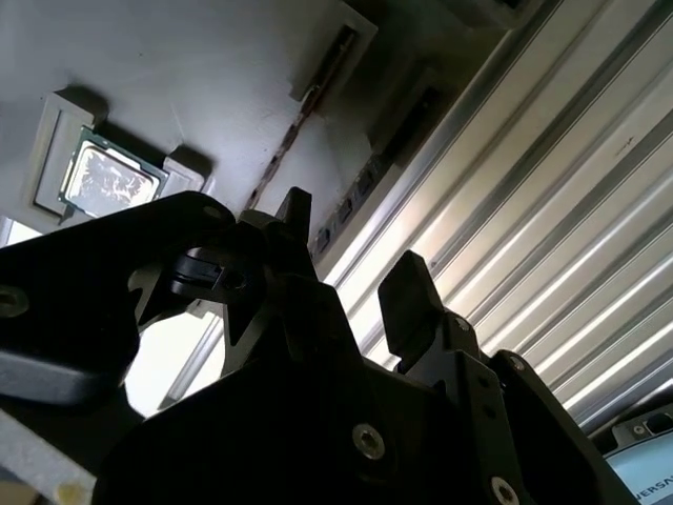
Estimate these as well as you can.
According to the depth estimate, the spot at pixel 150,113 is 6.7 inches from the camera.
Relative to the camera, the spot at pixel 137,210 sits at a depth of 3.7 inches.
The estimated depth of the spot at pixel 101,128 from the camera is 6.7 inches.
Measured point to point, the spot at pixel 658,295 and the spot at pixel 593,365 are 2.2 inches apart.
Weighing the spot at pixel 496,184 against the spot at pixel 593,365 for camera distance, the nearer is the spot at pixel 496,184.
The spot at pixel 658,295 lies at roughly 8.9 inches from the camera.
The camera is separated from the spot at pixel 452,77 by 6.5 inches.
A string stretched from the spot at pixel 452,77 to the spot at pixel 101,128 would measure 5.7 inches.
